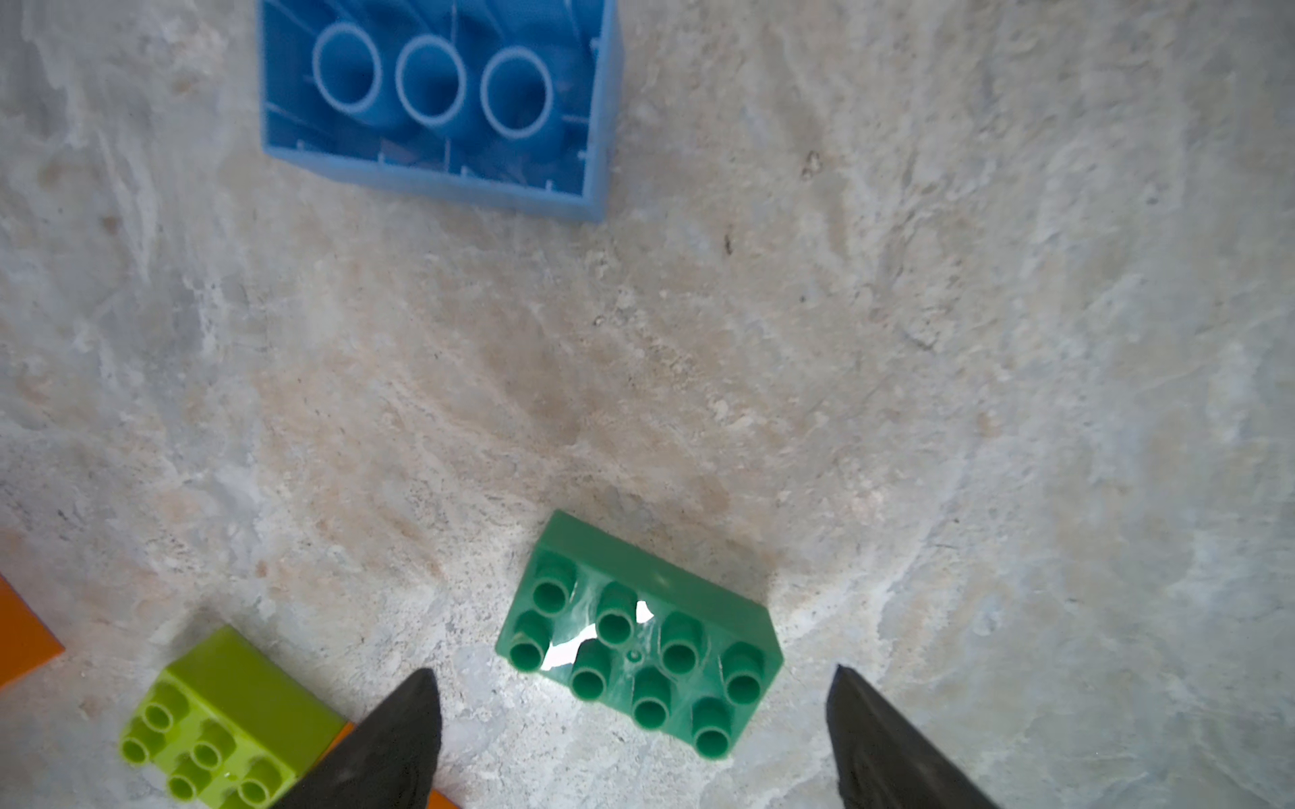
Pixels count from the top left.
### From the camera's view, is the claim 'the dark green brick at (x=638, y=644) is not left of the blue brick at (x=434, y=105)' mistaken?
no

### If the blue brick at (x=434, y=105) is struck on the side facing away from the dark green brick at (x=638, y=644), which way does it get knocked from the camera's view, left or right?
right

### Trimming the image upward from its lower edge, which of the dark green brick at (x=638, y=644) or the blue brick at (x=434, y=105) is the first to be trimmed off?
the dark green brick

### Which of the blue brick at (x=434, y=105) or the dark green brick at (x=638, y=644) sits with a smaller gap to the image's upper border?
the blue brick

